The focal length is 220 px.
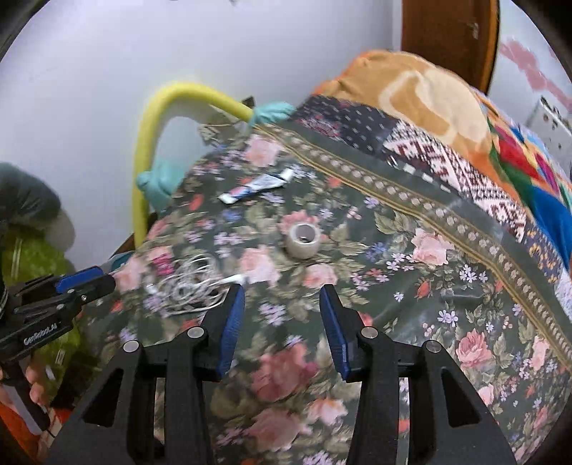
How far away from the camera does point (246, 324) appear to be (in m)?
0.202

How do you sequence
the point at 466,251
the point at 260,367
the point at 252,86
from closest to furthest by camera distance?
the point at 260,367 < the point at 466,251 < the point at 252,86

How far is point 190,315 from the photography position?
0.692ft

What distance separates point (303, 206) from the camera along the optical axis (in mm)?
279

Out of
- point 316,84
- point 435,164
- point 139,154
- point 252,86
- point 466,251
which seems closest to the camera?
point 466,251

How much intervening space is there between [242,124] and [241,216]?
0.892m

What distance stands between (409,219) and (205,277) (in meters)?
0.244

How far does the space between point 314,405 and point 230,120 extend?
3.442 feet

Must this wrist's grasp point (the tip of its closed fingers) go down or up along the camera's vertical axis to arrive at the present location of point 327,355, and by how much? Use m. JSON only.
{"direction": "down", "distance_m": 0.065}

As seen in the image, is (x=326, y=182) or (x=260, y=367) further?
(x=326, y=182)

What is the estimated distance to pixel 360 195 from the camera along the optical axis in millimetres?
274

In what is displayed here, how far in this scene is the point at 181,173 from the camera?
2.157 feet

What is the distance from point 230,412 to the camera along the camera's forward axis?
0.467ft

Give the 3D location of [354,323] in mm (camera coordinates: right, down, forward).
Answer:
(32, 37, 84)

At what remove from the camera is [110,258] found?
0.778 meters

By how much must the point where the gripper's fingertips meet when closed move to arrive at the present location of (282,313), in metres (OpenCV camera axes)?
(0.002, 0.038, 0.075)

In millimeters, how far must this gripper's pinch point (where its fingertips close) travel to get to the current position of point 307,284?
97

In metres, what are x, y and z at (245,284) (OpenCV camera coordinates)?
(-0.036, 0.051, 0.229)

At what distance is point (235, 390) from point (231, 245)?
0.498 ft

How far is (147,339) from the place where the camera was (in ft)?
0.647

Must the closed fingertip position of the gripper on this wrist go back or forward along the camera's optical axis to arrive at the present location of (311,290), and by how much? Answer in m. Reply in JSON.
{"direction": "forward", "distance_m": 0.086}

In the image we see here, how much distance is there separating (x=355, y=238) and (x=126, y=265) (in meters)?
0.295

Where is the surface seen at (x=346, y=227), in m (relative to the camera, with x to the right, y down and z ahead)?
(0.082, -0.011, 0.260)

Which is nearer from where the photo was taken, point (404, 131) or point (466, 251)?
point (466, 251)

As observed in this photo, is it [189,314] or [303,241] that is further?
[303,241]

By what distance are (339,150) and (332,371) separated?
0.290 meters

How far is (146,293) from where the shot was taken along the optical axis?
224mm
